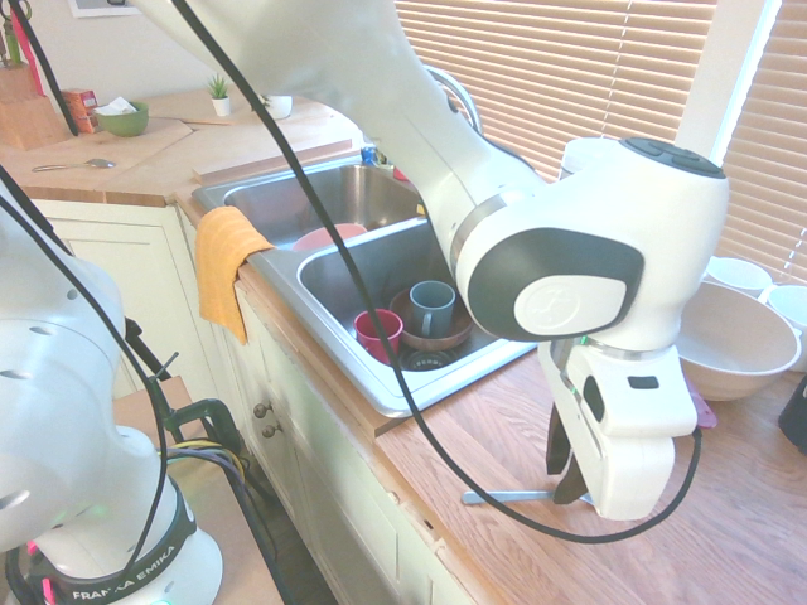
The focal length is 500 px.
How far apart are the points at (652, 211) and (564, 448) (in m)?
0.29
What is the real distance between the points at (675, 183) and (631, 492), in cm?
21.3
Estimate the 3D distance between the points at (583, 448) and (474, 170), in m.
0.24
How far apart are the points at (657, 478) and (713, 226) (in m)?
0.17
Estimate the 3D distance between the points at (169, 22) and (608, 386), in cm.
33.0
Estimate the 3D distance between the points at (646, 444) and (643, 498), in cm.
4.3
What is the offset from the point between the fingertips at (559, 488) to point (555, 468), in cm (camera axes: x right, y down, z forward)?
-0.1, -1.7, 1.0
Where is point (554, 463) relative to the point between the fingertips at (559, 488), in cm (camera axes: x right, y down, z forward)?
-0.4, -2.4, 0.5
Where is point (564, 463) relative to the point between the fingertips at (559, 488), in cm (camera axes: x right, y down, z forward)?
0.7, -2.4, 0.5
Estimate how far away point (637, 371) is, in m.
0.36
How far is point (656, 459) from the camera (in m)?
0.34
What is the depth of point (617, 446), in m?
0.34
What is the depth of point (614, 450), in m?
0.34
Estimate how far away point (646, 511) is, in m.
0.36
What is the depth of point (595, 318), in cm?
31.1
